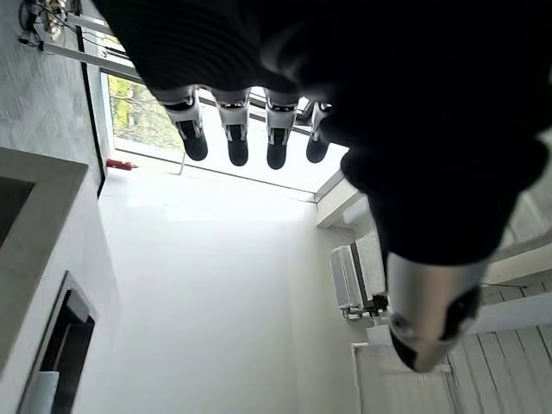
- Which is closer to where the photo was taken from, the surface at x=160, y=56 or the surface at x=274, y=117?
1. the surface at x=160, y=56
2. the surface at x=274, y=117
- 1
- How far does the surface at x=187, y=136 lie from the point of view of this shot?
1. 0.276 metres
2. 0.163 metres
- 2
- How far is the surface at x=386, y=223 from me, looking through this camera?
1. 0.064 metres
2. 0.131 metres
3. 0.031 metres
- 1
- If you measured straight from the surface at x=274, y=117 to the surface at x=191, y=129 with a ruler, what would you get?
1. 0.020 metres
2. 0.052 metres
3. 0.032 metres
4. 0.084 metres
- 2
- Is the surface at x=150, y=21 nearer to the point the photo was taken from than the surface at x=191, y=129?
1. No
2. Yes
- 2
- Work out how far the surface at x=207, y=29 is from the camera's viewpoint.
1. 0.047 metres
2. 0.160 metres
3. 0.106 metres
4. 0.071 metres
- 4
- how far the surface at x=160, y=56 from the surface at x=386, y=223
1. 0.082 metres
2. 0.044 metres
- 1
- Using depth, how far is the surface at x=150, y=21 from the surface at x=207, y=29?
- 0.017 metres.
